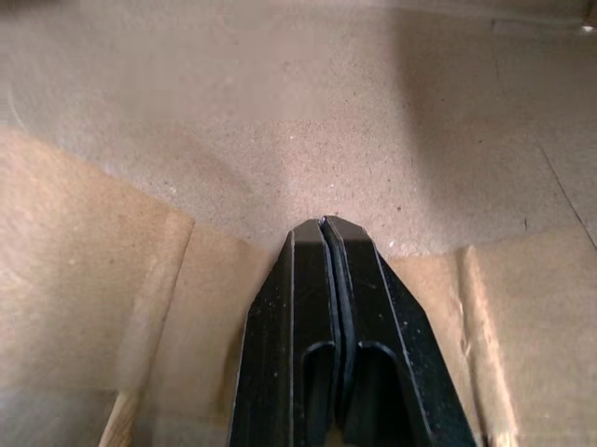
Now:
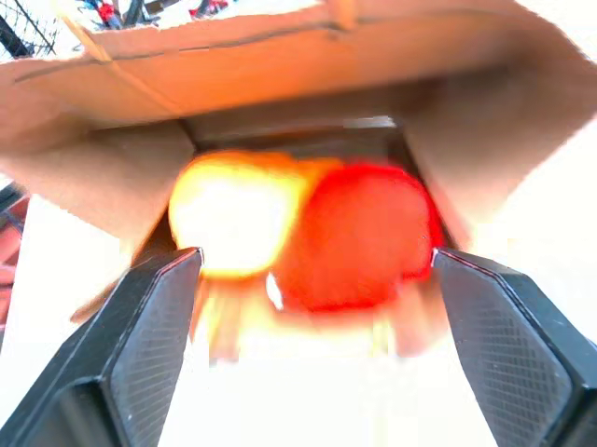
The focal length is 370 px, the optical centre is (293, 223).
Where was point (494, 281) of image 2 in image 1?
on the gripper
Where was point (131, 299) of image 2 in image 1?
on the gripper
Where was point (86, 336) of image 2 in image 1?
on the gripper
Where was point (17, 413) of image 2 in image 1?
on the gripper
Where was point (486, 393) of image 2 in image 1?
on the gripper
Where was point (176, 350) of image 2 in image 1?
on the gripper
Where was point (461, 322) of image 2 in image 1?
on the gripper
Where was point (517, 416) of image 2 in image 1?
on the gripper
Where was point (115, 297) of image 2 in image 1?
on the gripper
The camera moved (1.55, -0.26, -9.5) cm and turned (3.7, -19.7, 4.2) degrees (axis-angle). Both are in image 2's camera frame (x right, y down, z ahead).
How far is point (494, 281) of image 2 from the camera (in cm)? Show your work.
In image 1: it moves with the camera, so can't triangulate
Depth ≈ 7.3 cm
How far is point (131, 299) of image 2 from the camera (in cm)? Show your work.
In image 1: it moves with the camera, so can't triangulate
Depth ≈ 6.6 cm
